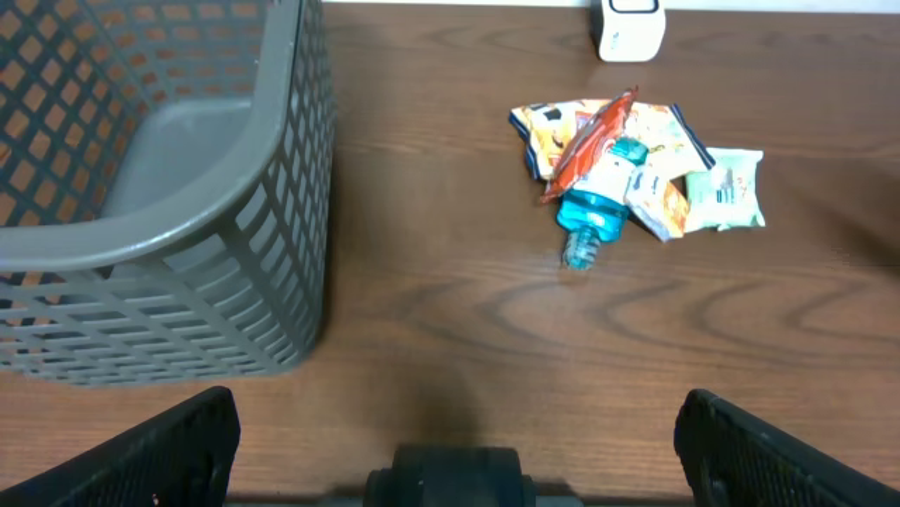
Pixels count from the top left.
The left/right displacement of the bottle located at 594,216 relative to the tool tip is 146 mm right.
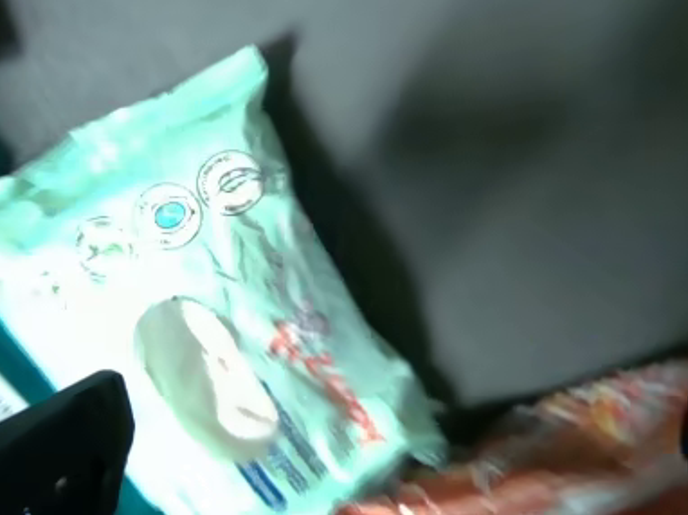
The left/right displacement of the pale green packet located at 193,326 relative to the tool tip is 49 mm left.
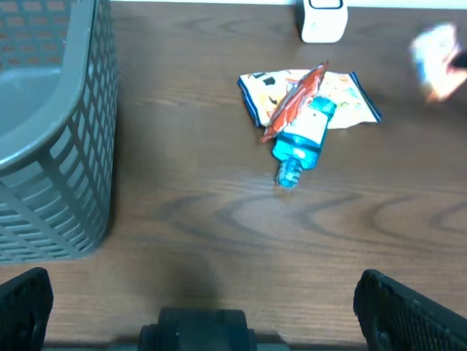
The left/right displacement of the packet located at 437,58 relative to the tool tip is 286 mm right.
